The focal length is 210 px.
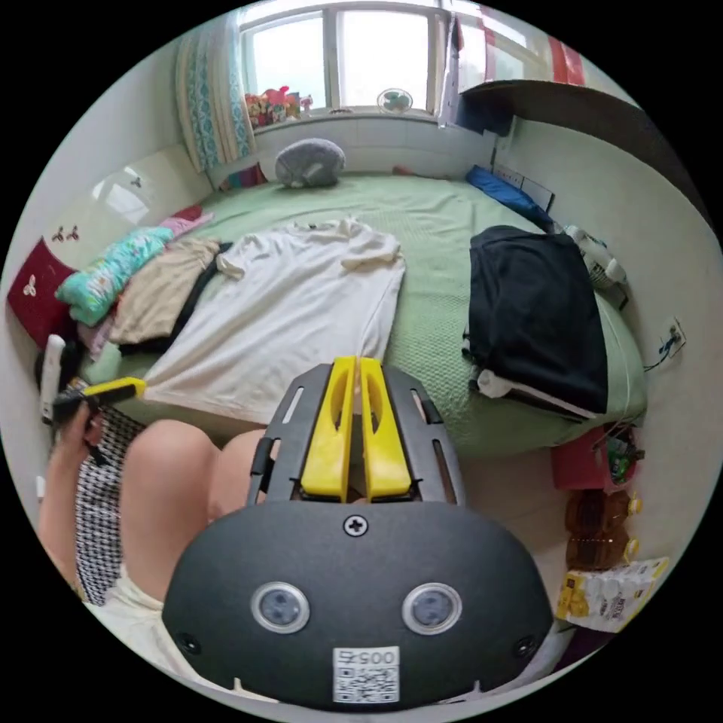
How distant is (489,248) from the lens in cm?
31.8

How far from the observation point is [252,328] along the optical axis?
35.0 centimetres

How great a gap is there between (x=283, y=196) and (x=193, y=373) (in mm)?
991

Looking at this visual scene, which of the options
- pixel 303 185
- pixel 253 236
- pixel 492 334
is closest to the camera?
pixel 492 334

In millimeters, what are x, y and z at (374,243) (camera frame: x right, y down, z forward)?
(24, -266, 422)

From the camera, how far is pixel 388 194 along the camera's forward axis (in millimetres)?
731

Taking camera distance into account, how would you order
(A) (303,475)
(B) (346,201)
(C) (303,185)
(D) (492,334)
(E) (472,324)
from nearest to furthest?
(A) (303,475) < (D) (492,334) < (E) (472,324) < (B) (346,201) < (C) (303,185)

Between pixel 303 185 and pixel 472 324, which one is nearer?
pixel 472 324

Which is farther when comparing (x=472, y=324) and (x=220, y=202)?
(x=220, y=202)

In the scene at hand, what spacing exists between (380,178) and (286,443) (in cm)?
139.1

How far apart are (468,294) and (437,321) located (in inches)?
3.99

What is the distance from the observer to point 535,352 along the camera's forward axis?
0.219 metres

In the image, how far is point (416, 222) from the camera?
0.528 metres

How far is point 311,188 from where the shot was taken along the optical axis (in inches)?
34.06

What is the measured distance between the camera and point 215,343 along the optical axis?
1.107ft

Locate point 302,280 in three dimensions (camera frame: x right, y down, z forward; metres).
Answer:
(-0.127, -0.172, 0.404)

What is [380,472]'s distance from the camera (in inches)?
2.49

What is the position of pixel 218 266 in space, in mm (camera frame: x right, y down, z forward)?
(-376, -250, 433)

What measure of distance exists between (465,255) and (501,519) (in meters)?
0.840

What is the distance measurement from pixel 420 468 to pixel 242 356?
0.345 meters

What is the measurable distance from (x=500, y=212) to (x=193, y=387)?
1.196 m

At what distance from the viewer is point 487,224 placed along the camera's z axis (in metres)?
0.556

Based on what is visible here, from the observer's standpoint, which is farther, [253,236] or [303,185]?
[303,185]
